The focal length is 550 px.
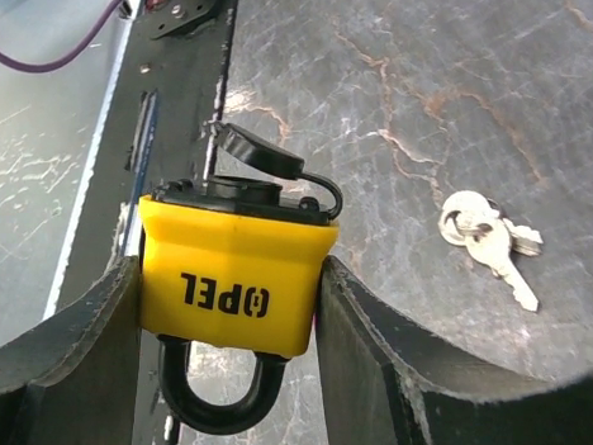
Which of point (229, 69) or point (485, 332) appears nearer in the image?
point (485, 332)

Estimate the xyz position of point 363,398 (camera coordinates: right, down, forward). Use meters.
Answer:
(0.010, 0.028, 0.090)

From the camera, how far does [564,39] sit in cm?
25.4

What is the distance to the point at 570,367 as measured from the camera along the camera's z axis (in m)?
0.20

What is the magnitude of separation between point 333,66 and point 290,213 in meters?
0.21

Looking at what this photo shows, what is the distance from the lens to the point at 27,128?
49.8 centimetres

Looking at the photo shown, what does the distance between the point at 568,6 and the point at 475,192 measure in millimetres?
100

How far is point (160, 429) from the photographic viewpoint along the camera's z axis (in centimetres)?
26.9

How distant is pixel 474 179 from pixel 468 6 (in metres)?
0.10

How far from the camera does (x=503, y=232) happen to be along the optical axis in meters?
0.22

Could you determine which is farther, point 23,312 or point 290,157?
point 23,312

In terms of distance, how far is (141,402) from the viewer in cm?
28.3

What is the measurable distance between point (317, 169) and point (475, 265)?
0.10 meters

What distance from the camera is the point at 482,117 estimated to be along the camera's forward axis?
0.846 ft

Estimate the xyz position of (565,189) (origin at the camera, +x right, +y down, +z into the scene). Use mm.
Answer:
(104, -13, 224)

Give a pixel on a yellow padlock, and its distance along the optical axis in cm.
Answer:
[236,273], 13.0 cm

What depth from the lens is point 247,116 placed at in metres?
0.34

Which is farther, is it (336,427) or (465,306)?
(465,306)
